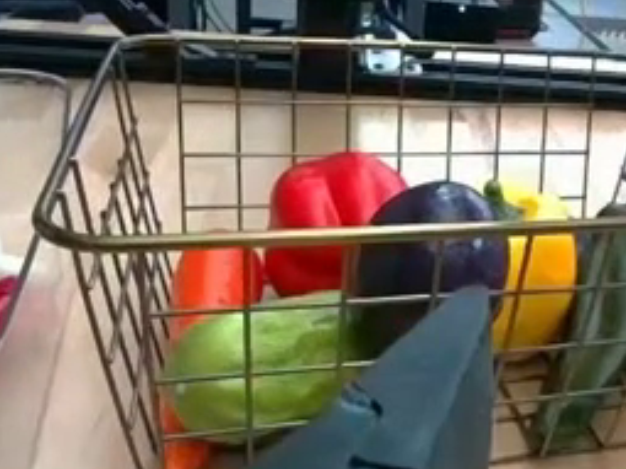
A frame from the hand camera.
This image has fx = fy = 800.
> Along the camera's viewing axis, how much farther is the surface at (67,119) than the surface at (111,416) in inches? No need to be exact.
Roughly 12 inches.
> What is the depth separation between the surface at (303,325) and the surface at (514,190), the farther of the two in inches? No need to be exact.
Looks like 2 inches.
> What's the distance from my viewpoint to the surface at (543,249) in inches? No need to be exact.
About 13 inches.
> Of the surface at (320,332) and the surface at (234,295), which is a longer way from the camera?
The surface at (234,295), by depth.
